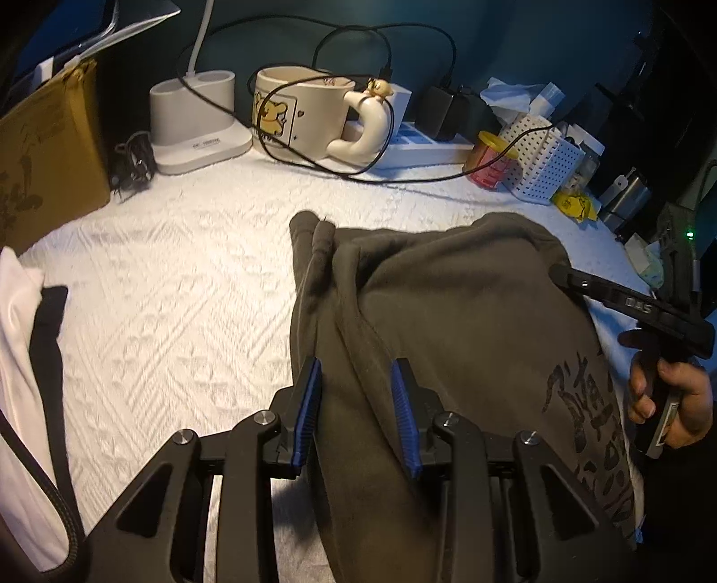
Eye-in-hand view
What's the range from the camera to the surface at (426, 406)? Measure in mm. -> Looks like 86 mm.
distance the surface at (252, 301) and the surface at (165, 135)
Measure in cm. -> 20.5 cm or so.
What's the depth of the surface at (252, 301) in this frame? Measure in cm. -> Roughly 14.6 cm from the viewpoint.
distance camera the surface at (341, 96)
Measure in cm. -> I'd estimate 19.5 cm.
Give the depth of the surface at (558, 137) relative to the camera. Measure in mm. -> Roughly 226 mm from the viewpoint.
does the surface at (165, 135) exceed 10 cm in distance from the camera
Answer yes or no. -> Yes.
